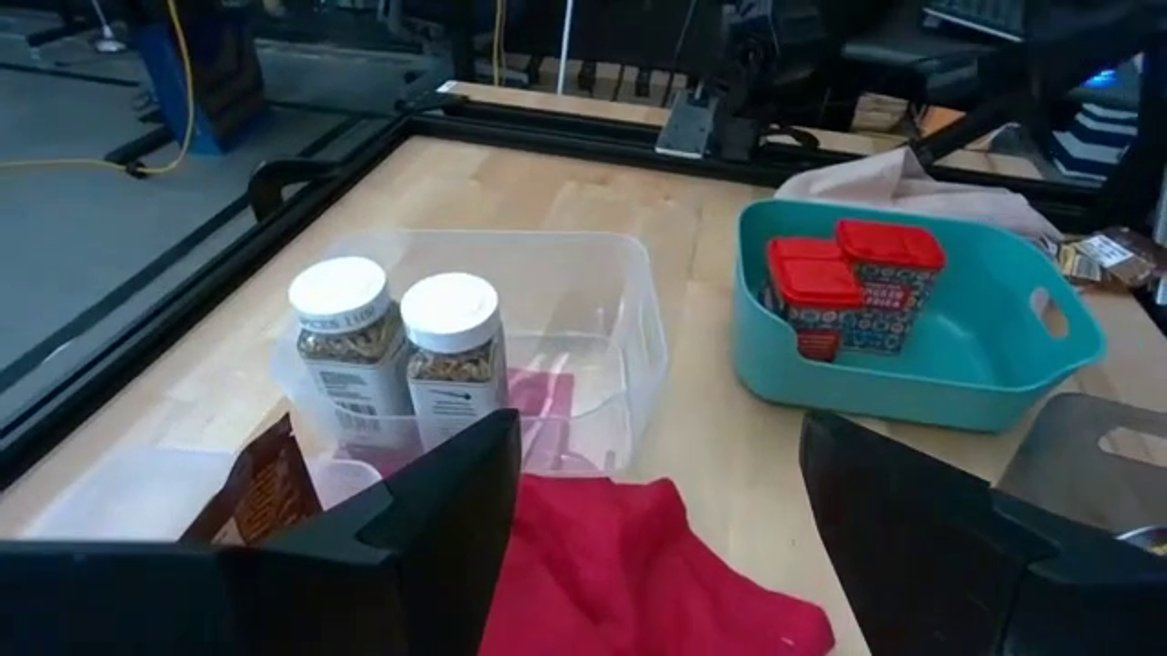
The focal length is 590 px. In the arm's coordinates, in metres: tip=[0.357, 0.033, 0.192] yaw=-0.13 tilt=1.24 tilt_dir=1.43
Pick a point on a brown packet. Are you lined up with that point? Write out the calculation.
Brown packet: pixel (276, 492)
Where the gripper would land, going straight down: below the picture
Offset right in the picture ≈ -0.120 m
Offset up in the picture ≈ 0.055 m
Picture right, in the arm's axes = (cos(yaw), sin(yaw)) = (cos(-0.13), sin(-0.13)) = (0.992, -0.130)
Picture up, in the arm's axes = (-sin(yaw), cos(yaw)) = (0.130, 0.992)
Move = offset right × picture right + offset up × picture up = -0.120 × (0.992, -0.130) + 0.055 × (0.130, 0.992) = (-0.112, 0.070) m
Goal = tip + move = (0.357, 0.033) + (-0.112, 0.070) = (0.245, 0.103) m
Distance to move = √((-0.112)² + 0.070²) = 0.132 m
Lined up (within 0.02 m)? 0.132 ≥ 0.02, so no
